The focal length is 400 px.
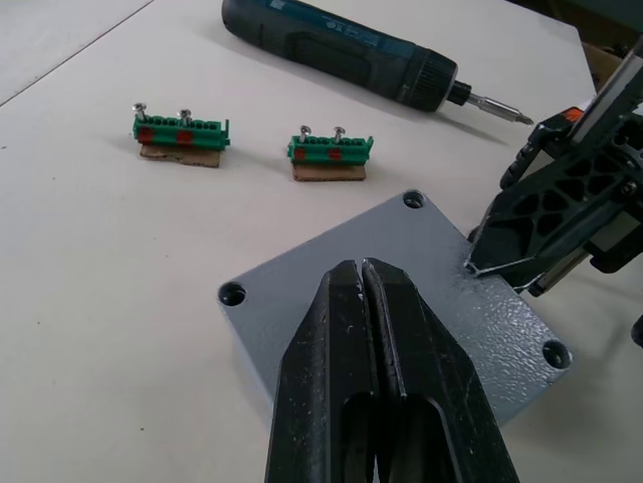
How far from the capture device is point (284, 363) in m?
0.065

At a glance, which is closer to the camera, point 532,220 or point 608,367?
point 532,220

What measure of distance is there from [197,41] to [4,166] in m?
0.156

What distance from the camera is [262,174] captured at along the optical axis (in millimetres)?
222

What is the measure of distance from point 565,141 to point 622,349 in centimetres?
11.8

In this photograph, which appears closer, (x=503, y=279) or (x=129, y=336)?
(x=503, y=279)

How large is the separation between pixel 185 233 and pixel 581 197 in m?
0.161

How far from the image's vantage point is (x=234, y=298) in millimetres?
114

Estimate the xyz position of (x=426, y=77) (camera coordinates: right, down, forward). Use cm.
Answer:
(7.1, -11.0, 26.7)

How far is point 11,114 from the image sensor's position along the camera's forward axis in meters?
0.208

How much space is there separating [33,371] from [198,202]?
0.324 feet

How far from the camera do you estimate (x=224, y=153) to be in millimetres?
225

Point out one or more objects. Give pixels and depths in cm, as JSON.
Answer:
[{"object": "lid", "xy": [442, 272], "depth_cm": 11.6}, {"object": "electric screwdriver", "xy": [343, 49], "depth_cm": 26.8}]

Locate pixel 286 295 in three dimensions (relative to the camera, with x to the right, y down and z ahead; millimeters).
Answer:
(-10, 16, 112)

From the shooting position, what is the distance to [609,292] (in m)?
0.215

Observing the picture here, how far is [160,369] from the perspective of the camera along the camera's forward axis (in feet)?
0.491

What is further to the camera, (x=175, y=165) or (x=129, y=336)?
(x=175, y=165)

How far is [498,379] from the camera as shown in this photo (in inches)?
3.95
